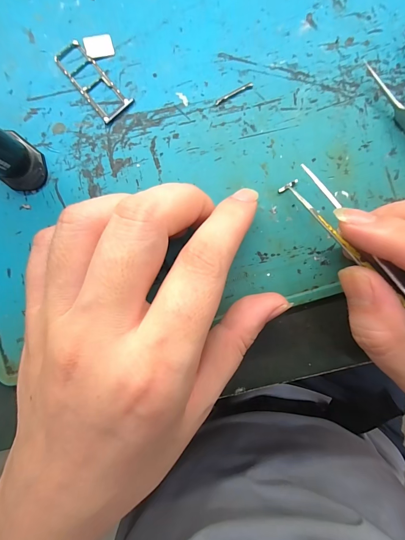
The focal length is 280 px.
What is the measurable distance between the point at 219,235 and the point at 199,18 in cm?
11.3

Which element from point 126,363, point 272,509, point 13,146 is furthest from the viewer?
point 272,509

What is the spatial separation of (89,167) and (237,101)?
0.261 ft

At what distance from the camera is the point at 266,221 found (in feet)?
0.456

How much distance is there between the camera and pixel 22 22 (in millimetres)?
129

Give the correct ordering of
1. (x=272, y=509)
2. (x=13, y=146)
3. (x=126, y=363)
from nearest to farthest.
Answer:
(x=126, y=363) < (x=13, y=146) < (x=272, y=509)

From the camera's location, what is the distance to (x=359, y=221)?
4.14 inches

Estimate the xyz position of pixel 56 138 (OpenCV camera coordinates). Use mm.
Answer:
(-71, -64, 133)

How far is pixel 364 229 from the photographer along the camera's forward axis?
0.338 feet

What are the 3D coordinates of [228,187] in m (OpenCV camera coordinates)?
(0.013, -0.041, 0.137)

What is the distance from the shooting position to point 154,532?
0.242 m

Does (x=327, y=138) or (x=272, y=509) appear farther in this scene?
(x=272, y=509)

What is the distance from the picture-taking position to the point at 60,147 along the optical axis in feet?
0.437

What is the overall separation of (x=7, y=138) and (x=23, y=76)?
3.7cm

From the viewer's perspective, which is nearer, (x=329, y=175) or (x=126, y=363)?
(x=126, y=363)

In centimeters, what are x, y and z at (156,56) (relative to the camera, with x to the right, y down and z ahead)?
(-2.2, -10.3, 13.2)

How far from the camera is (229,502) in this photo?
0.742ft

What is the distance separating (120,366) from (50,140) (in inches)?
4.53

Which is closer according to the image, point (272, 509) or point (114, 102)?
point (114, 102)

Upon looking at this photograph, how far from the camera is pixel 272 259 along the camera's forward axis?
140 mm

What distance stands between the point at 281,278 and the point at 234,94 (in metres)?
0.093

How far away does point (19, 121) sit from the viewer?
13.1 centimetres

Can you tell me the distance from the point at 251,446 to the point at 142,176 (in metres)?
0.260
